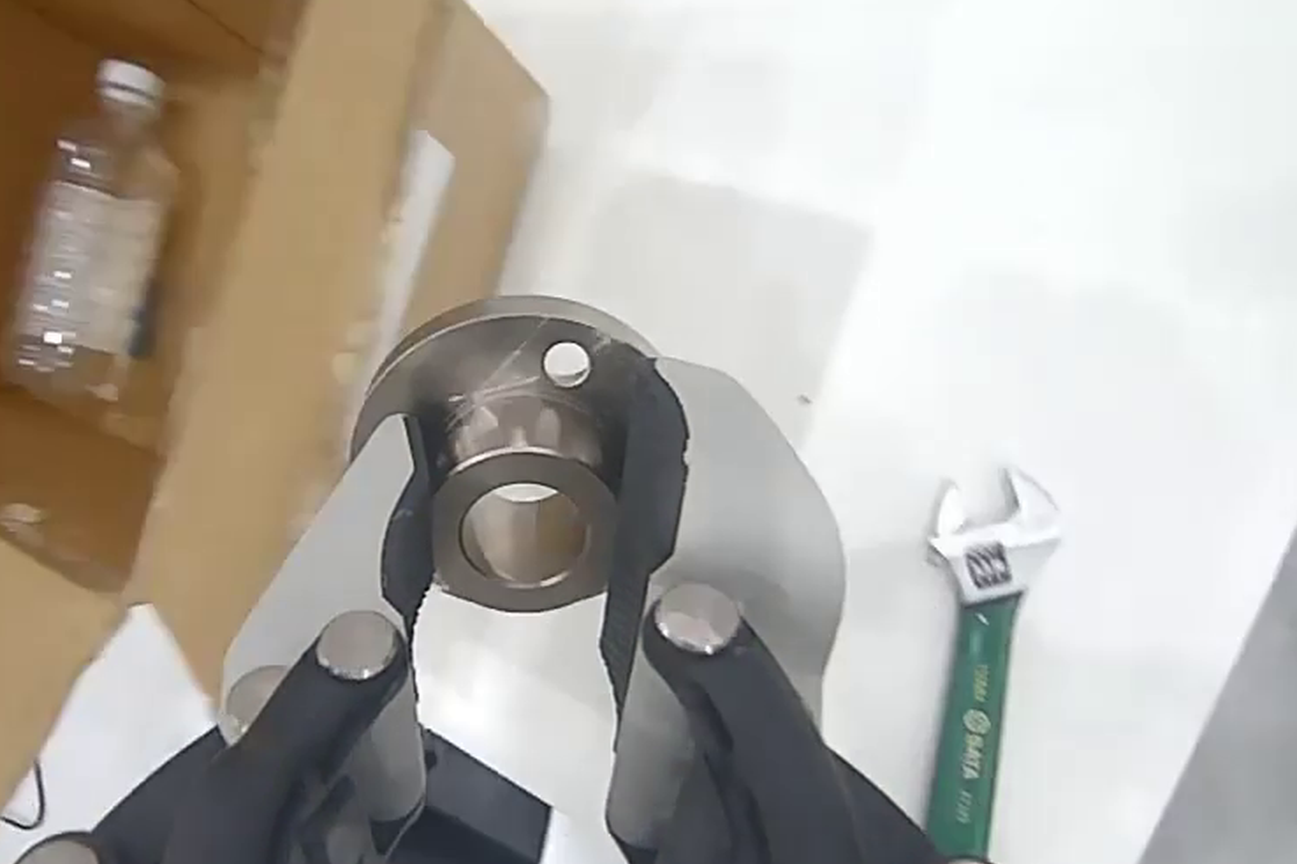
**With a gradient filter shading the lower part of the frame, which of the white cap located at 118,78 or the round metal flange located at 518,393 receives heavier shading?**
the round metal flange

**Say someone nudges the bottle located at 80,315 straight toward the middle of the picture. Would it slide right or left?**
right

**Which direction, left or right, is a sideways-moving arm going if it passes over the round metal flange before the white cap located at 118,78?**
left

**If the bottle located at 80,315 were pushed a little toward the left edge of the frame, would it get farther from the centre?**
yes

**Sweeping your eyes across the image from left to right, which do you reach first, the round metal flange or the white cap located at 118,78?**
the white cap

